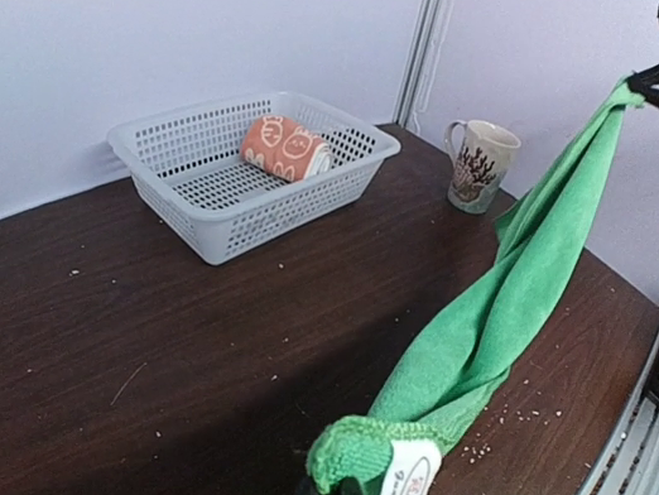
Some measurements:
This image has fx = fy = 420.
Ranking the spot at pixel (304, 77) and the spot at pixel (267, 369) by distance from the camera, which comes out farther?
I'd go with the spot at pixel (304, 77).
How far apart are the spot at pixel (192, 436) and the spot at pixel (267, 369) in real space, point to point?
Roughly 0.099 m.
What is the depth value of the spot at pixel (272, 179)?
About 0.649 m.
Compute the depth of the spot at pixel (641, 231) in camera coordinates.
I'd estimate 0.642 m.
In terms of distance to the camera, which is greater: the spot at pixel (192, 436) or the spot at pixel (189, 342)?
My answer is the spot at pixel (189, 342).
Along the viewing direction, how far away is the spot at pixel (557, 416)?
I'd say 0.394 m.
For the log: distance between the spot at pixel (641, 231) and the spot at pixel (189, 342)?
Looks like 0.767 m.
